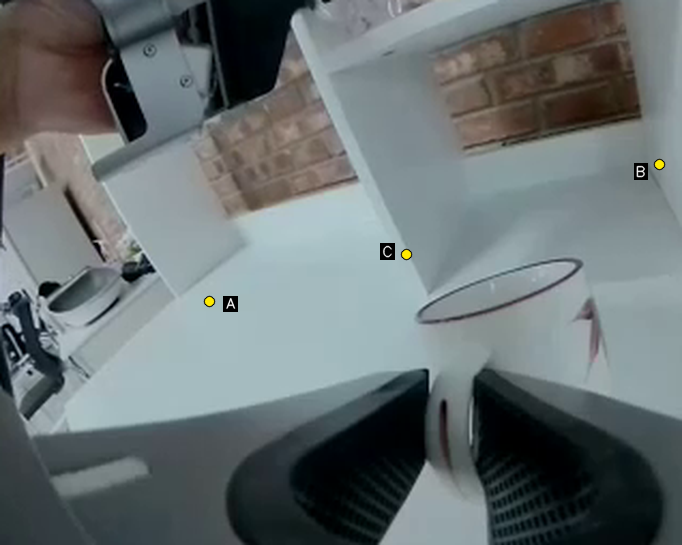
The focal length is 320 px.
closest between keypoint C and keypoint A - keypoint C
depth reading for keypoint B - 22.3 cm
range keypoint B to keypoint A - 78.9 cm
